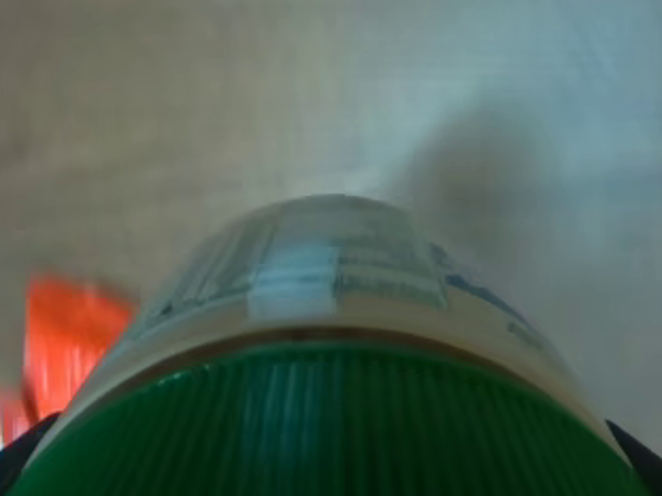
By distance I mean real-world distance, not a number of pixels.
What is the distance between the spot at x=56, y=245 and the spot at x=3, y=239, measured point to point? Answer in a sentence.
The actual distance between the spot at x=56, y=245 and the spot at x=3, y=239 is close to 0.032 m.
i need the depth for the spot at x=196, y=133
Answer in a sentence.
The image puts the spot at x=196, y=133 at a depth of 0.332 m.
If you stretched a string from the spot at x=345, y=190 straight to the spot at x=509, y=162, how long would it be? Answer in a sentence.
Going straight from the spot at x=345, y=190 to the spot at x=509, y=162 covers 0.074 m.
